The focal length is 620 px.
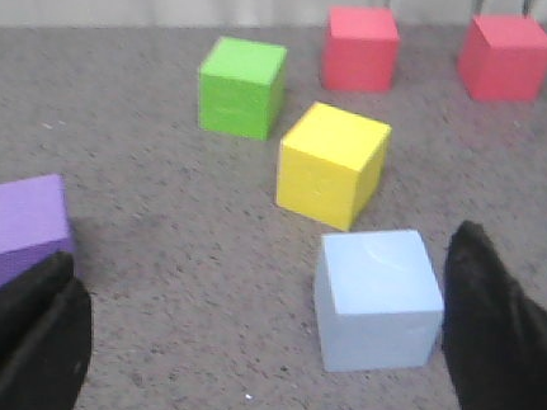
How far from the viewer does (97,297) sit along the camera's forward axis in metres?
0.409

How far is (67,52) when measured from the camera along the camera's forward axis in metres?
0.621

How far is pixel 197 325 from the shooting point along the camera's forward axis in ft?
1.299

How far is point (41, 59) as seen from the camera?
611mm

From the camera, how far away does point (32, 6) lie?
646mm

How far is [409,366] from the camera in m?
0.380

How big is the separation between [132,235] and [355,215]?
0.162 meters

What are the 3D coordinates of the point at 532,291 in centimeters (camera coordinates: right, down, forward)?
(17.3, 5.7, 42.2)

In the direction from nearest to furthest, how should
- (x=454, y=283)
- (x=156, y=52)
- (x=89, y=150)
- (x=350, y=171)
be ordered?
(x=454, y=283) → (x=350, y=171) → (x=89, y=150) → (x=156, y=52)

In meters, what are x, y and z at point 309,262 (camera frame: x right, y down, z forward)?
(0.025, 0.039, 0.435)

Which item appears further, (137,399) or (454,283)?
(137,399)

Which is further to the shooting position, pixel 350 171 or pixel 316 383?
pixel 350 171

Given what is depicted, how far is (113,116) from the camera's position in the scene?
0.546m

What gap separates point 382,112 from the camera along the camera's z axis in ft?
1.851

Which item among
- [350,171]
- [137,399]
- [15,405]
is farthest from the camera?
[350,171]

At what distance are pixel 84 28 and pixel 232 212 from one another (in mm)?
323

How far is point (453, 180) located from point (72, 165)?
0.999ft

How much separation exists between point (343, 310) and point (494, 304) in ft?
0.796

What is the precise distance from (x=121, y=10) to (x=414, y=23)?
0.324 meters

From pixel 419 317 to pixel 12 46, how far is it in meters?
0.496

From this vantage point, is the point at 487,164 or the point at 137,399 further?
the point at 487,164

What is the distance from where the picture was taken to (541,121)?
1.848 feet

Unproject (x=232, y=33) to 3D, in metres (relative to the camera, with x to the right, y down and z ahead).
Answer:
(-0.044, -0.186, 0.665)
